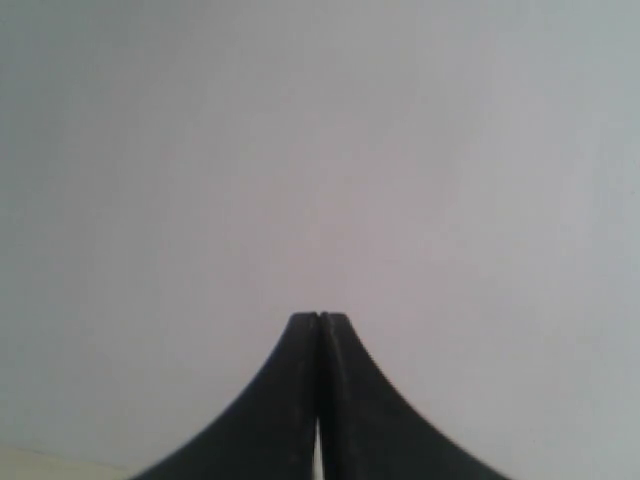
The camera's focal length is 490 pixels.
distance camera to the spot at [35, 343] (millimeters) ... 623
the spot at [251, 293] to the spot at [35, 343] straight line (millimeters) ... 276
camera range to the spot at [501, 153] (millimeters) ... 601
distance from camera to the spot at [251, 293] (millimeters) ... 627
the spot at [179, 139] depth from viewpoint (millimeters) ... 587
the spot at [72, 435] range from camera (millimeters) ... 644
